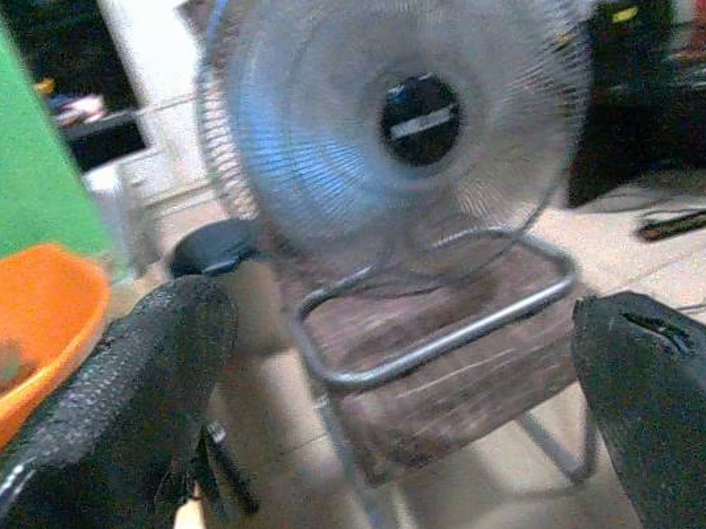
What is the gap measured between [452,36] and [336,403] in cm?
46.4

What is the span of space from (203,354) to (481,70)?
1.886 ft

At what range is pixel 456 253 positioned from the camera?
0.798 metres

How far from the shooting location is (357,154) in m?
0.580

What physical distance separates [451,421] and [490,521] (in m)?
0.315

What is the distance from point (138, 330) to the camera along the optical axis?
0.075 meters

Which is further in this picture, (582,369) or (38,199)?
(38,199)

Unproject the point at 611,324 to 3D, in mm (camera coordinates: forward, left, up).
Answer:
(86, -42, -10)

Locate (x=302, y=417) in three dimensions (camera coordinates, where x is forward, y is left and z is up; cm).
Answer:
(112.3, 10.5, -32.1)

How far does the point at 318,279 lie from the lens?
83.4 centimetres

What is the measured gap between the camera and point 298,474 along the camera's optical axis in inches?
39.82

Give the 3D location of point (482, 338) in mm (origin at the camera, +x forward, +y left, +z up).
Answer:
(699, -170, -97)

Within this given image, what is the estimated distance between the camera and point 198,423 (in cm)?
8.6

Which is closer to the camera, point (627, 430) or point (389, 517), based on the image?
point (627, 430)

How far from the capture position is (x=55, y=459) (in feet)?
0.184

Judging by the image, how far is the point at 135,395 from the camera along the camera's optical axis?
2.59 inches

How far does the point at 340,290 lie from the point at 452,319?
189 mm

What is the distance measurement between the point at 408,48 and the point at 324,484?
76.3 centimetres

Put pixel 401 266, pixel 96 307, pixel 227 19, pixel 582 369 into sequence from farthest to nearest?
1. pixel 401 266
2. pixel 227 19
3. pixel 96 307
4. pixel 582 369

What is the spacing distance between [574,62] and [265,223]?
1.294ft

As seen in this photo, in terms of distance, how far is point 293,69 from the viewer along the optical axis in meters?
0.551

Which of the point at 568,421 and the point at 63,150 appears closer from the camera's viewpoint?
the point at 63,150

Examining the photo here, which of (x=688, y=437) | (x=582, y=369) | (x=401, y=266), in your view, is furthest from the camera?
(x=401, y=266)
